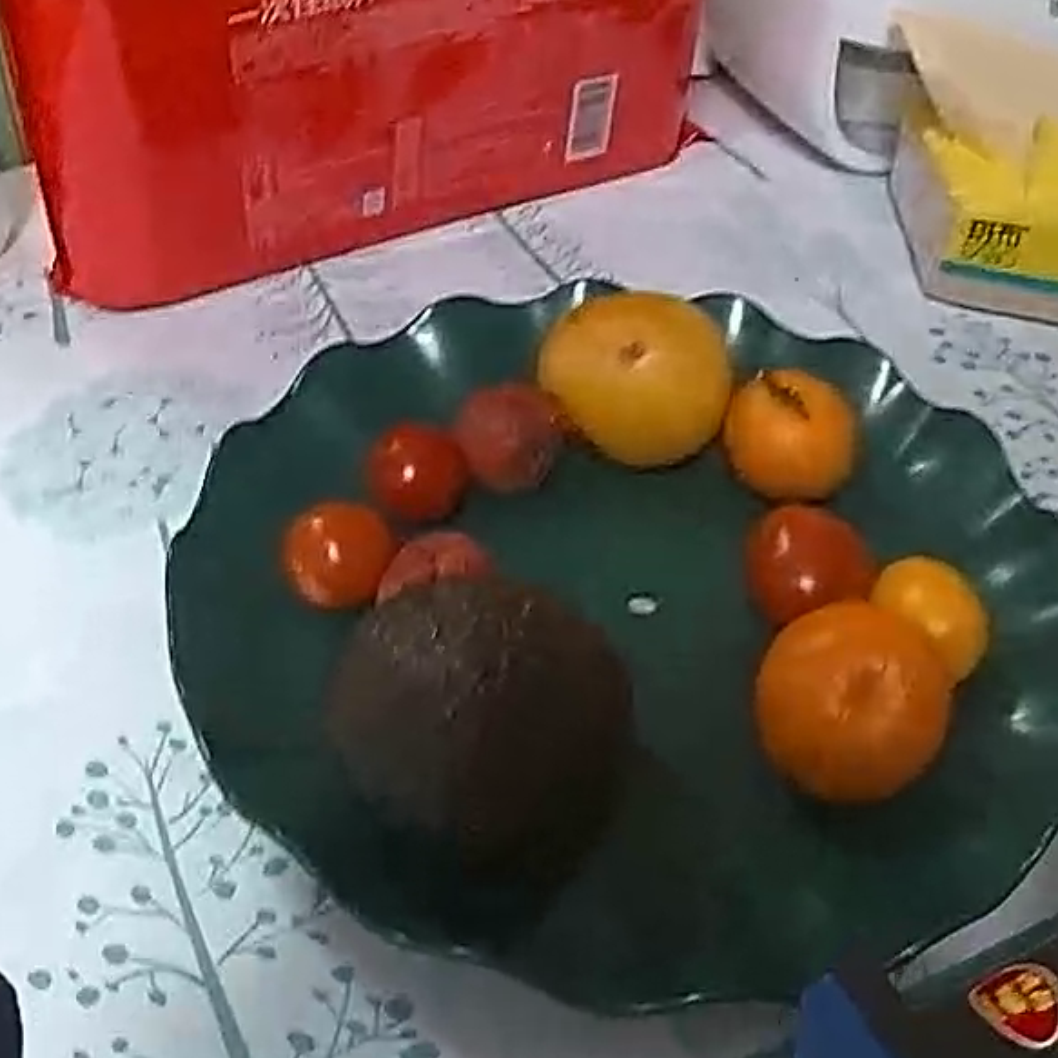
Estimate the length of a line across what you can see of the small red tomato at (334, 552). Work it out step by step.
Physical size ≈ 2.8 cm
Edge pixels: (310, 603), (359, 504)
Size in pixels = √((359 - 310)² + (603 - 504)²) = 110 px
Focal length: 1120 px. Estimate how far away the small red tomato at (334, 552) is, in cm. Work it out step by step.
Distance from the camera = focal length × physical size / size in pixels = 1120 × 2.8 / 110 = 28.5 cm
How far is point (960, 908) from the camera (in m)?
0.206
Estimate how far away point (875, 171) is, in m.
0.445
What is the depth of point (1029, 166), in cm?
34.1
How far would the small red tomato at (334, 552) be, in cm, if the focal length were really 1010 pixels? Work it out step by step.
Distance from the camera = focal length × physical size / size in pixels = 1010 × 2.8 / 110 = 25.7 cm
